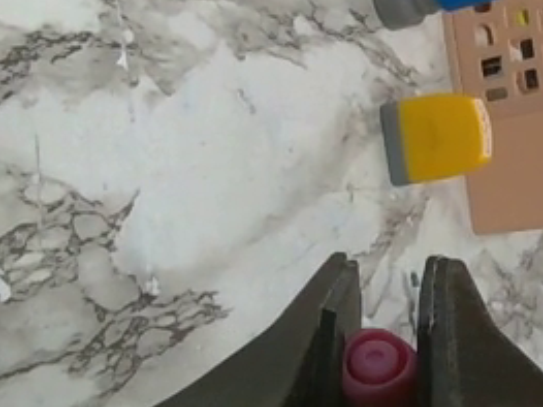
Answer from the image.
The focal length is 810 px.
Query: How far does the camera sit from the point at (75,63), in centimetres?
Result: Around 26.5 cm.
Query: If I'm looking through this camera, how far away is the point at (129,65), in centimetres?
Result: 28.2 cm or so.
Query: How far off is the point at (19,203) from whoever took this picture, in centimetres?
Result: Roughly 24.4 cm.
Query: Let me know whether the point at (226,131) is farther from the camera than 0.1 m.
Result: yes
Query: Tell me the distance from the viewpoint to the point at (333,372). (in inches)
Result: About 3.9 in from the camera.
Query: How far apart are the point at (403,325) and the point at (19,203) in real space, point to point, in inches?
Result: Estimated: 8.6 in.
